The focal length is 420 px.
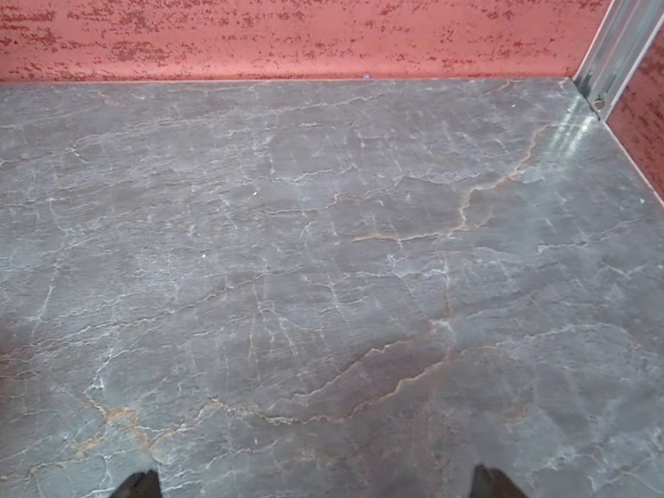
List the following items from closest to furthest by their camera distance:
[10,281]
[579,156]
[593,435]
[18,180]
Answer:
[593,435] → [10,281] → [18,180] → [579,156]

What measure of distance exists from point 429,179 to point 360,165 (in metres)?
0.054

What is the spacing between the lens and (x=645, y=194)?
0.328m

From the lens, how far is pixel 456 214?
1.014 ft

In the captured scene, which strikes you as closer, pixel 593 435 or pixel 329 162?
pixel 593 435

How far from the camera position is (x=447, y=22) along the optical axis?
0.418 metres

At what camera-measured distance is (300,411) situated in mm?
218

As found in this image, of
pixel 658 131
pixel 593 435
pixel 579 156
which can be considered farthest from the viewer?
pixel 658 131

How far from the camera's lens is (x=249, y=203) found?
0.306 meters

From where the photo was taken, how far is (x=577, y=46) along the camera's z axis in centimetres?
44.5

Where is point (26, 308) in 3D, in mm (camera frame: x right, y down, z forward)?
(-185, 33, 244)

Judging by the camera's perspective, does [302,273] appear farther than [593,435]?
Yes

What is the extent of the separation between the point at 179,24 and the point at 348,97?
0.575 ft

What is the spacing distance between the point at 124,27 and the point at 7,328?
11.40 inches

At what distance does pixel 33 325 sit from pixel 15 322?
0.011 metres

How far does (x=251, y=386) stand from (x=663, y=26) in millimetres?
457

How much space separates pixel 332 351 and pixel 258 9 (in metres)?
0.313

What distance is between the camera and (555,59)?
0.454 m

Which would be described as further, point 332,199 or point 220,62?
point 220,62

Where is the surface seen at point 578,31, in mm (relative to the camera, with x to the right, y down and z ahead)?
(242, -200, 434)

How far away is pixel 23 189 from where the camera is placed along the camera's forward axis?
12.01 inches

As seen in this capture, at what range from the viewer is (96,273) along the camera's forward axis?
0.263 metres

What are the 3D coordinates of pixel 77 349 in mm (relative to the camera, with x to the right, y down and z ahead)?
(-144, 53, 230)
